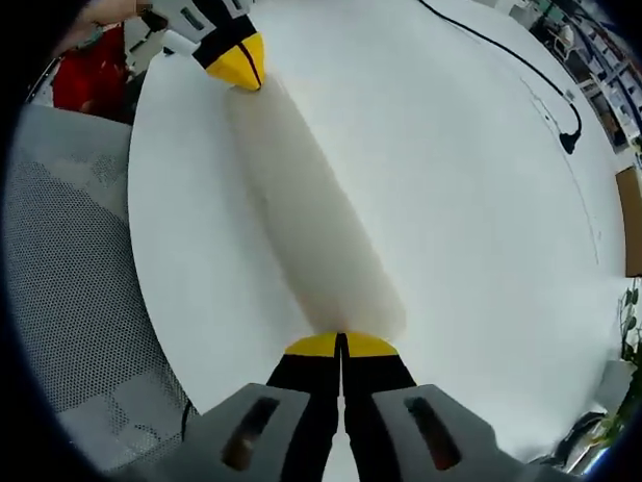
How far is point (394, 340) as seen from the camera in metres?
0.146

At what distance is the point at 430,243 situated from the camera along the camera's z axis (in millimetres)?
154

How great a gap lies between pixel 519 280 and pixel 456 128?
161 millimetres

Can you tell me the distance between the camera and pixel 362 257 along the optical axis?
0.156 meters

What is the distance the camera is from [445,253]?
15.2 cm

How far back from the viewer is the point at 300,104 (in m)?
0.179

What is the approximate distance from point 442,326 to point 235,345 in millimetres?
165

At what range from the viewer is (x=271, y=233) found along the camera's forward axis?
16.3 centimetres

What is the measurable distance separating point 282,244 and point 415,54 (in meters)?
0.278

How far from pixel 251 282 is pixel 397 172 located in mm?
144

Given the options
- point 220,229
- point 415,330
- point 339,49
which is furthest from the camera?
point 339,49

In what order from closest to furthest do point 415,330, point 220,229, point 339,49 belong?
point 415,330 < point 220,229 < point 339,49

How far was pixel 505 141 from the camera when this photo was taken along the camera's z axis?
0.526 feet

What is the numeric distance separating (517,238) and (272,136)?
24.6 centimetres

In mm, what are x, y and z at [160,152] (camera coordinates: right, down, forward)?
(-185, -98, 188)

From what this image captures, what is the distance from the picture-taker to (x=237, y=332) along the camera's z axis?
0.511 feet

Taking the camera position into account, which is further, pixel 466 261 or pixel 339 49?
pixel 339 49

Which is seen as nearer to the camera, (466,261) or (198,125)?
(466,261)

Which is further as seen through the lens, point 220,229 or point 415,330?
point 220,229

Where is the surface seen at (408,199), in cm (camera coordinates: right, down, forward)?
(6.8, -3.2, 16.0)

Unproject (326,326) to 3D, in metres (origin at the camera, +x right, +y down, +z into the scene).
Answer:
(0.003, 0.062, 0.152)

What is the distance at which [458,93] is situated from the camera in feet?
0.562

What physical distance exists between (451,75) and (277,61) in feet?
0.692
